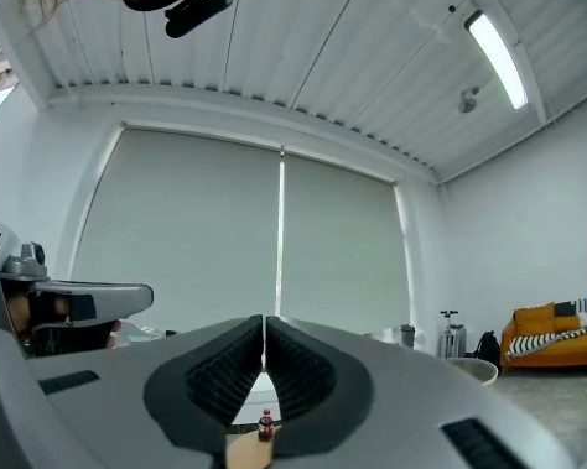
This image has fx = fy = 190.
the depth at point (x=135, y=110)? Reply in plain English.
Approximately 1.2 m.
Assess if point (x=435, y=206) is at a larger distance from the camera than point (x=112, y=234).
yes
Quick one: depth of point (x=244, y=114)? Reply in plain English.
The depth is 1.6 m.
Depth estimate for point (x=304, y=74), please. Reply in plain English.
Roughly 1.4 m from the viewpoint.
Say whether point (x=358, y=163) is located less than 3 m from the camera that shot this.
yes
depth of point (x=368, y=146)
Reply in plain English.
Depth: 2.2 m.
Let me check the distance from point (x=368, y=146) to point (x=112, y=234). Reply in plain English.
Looks like 2.9 m.
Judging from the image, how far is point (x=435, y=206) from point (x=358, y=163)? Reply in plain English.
It comes to 1.6 m.
